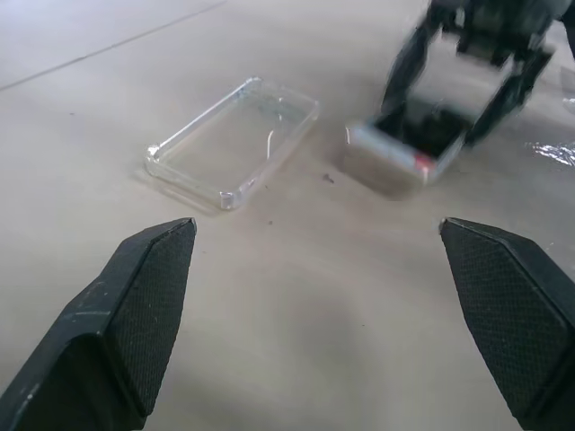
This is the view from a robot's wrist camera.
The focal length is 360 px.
pixel (x=336, y=403) depth (from camera) = 12.0 cm
pixel (x=317, y=316) camera distance = 14.6 cm
farthest of pixel (x=405, y=129) and pixel (x=273, y=273) = Pixel (x=405, y=129)
distance pixel (x=505, y=321) to pixel (x=273, y=106) = 21.8 cm
depth reading for pixel (x=505, y=321) = 7.1 cm
